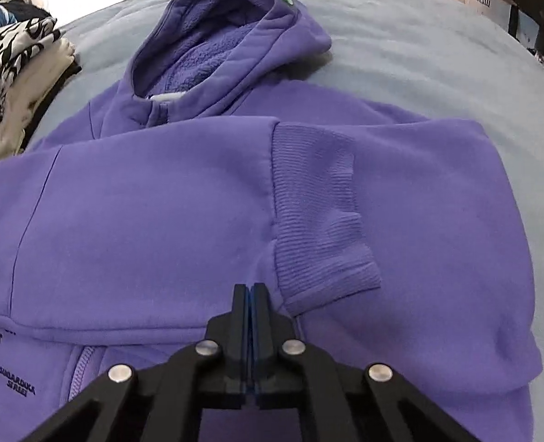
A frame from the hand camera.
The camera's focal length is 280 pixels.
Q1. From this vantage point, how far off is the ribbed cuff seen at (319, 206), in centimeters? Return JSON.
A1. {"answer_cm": 14.4}

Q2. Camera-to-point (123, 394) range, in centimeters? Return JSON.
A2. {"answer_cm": 5.2}

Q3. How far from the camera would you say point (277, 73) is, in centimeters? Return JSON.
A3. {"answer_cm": 22.6}

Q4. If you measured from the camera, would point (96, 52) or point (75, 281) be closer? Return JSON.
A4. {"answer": "point (75, 281)"}

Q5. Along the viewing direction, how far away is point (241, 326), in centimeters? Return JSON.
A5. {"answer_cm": 9.0}

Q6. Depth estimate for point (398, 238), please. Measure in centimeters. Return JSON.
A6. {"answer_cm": 14.1}

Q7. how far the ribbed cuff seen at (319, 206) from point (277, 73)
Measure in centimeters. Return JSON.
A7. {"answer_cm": 15.0}

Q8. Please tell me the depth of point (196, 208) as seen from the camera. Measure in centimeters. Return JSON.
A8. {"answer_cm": 15.1}

